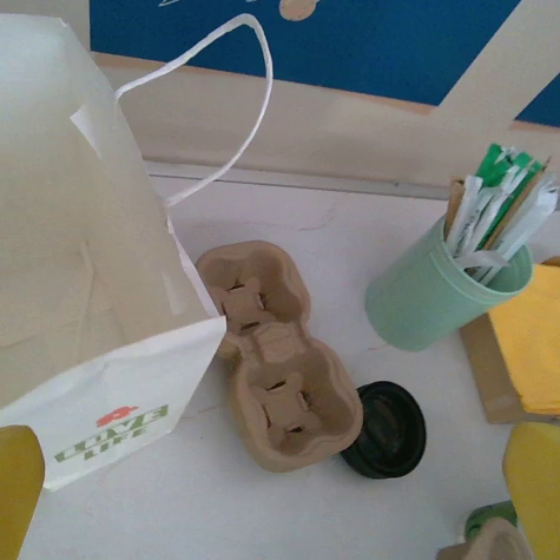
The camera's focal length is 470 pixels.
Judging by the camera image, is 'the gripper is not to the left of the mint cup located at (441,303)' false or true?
false
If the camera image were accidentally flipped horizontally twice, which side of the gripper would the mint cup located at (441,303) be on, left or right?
right
